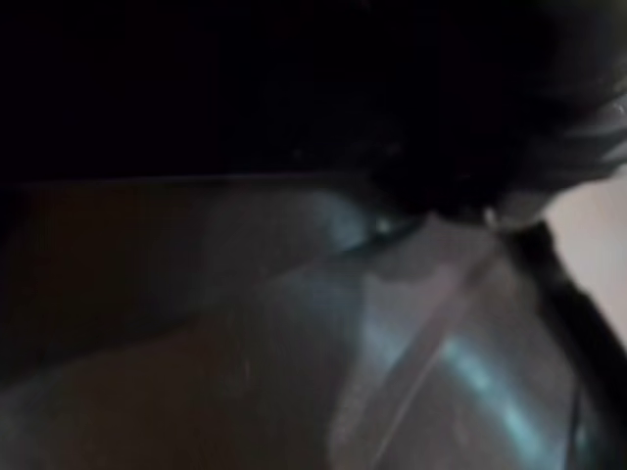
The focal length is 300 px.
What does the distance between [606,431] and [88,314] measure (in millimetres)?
193

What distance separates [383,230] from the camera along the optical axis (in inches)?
3.90

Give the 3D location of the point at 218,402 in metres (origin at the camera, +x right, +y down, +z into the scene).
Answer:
(-0.020, 0.031, 0.057)

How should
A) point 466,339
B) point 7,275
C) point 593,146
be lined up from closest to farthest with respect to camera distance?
point 7,275 → point 593,146 → point 466,339

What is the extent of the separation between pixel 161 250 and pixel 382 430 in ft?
0.251

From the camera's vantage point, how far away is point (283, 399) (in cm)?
6.4

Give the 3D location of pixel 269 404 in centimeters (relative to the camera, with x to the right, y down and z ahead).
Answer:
(-1.1, 3.4, 6.2)

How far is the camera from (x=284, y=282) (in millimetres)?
74

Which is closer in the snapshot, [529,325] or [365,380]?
[365,380]

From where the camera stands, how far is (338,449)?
66mm

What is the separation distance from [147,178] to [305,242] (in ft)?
0.129

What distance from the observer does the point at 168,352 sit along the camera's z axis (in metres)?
0.056

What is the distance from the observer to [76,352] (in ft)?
0.161

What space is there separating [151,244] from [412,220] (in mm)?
83

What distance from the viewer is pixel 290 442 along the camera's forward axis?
0.201ft

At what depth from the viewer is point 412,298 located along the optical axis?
0.318 ft

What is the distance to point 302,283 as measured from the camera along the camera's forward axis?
0.076 m

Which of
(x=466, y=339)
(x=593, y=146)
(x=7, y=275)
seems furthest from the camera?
(x=466, y=339)

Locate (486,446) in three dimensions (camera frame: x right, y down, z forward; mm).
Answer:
(66, 82, 120)

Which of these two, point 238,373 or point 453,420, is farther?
point 453,420

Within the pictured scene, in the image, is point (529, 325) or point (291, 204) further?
point (529, 325)

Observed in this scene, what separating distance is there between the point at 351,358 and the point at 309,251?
0.030m
